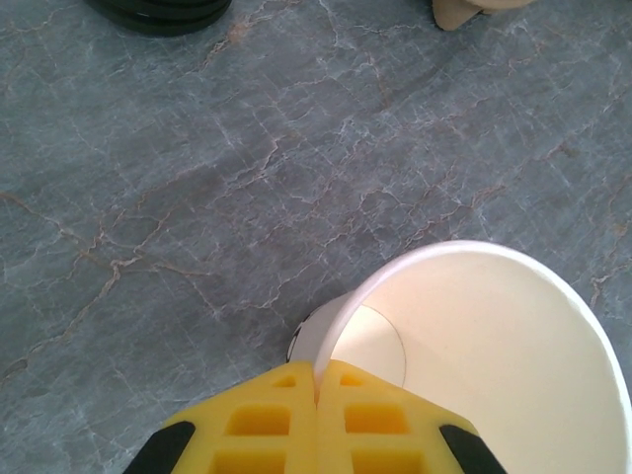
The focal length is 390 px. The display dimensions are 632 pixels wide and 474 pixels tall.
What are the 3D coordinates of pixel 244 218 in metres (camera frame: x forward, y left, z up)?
(0.208, 0.036, 0.010)

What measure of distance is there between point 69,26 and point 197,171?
0.344 feet

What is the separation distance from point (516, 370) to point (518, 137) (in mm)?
194

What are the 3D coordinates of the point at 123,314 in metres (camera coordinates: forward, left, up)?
(0.184, 0.089, -0.036)

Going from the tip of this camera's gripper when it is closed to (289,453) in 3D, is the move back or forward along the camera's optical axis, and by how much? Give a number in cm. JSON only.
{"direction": "back", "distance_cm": 3.8}

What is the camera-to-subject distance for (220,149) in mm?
212

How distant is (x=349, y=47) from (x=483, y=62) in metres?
0.100

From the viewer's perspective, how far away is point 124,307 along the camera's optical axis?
184 millimetres

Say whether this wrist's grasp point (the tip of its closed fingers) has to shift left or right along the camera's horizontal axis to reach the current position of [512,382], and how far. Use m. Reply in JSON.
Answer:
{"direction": "right", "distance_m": 0.065}

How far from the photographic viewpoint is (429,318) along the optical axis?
5.93 inches

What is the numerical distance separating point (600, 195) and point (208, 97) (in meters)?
0.272

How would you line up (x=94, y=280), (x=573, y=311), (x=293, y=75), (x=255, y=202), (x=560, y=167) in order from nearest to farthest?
(x=573, y=311) < (x=94, y=280) < (x=255, y=202) < (x=293, y=75) < (x=560, y=167)

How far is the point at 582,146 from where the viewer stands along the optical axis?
0.277m

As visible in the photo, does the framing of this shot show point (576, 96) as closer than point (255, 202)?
No

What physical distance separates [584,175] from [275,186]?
22.0 centimetres

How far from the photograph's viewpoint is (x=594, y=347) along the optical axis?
103 millimetres

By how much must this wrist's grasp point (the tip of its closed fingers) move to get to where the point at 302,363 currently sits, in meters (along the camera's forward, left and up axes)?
(-0.005, 0.003, 0.006)

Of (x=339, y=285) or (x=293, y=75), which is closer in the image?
(x=339, y=285)

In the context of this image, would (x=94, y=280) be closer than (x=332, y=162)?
Yes

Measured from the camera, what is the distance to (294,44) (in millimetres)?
238

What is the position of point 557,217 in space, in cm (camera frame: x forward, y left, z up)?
(25.7, -16.5, 1.3)

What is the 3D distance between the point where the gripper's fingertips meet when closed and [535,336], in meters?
0.071

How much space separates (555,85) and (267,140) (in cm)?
22.2

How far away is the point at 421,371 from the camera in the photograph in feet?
0.543

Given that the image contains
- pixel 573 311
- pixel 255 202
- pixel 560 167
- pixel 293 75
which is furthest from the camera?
pixel 560 167

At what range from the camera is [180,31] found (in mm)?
214

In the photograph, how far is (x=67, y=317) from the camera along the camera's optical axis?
0.178m
